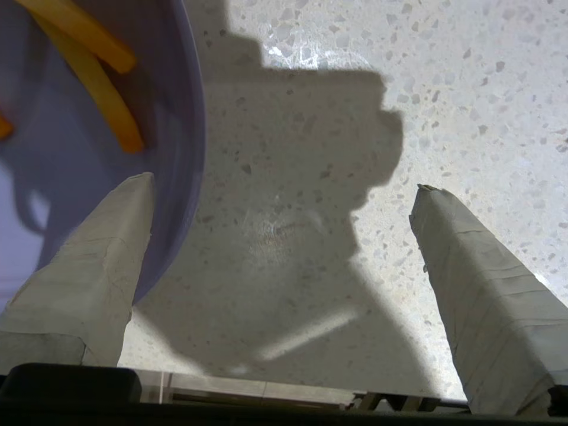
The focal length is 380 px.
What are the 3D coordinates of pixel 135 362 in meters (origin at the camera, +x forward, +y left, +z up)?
(0.193, 0.078, -0.078)

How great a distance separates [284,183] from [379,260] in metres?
0.058

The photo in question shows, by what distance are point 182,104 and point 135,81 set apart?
0.061ft

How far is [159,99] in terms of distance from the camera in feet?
0.418

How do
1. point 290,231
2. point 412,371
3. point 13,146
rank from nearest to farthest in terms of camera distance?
point 13,146
point 290,231
point 412,371

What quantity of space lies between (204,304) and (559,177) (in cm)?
16.1

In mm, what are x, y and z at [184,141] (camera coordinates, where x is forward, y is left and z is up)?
(126, 34, 24)

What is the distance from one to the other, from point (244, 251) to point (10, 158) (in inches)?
3.82

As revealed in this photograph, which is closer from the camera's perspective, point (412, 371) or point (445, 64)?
point (445, 64)

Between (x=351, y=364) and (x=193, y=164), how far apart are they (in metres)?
0.144

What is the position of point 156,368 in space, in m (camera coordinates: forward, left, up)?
(0.197, 0.068, -0.082)

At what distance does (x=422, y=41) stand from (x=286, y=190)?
71mm

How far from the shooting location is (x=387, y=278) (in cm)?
18.2

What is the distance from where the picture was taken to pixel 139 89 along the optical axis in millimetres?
126

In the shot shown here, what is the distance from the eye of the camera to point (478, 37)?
0.135 m

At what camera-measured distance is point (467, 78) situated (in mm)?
141

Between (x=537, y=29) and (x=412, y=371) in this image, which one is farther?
(x=412, y=371)

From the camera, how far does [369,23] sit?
130 mm

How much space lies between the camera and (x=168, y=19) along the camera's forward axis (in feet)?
0.375

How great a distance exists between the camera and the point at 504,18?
133mm

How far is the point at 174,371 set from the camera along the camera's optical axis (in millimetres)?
198

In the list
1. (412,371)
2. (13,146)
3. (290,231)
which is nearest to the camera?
(13,146)

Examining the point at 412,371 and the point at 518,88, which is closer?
the point at 518,88
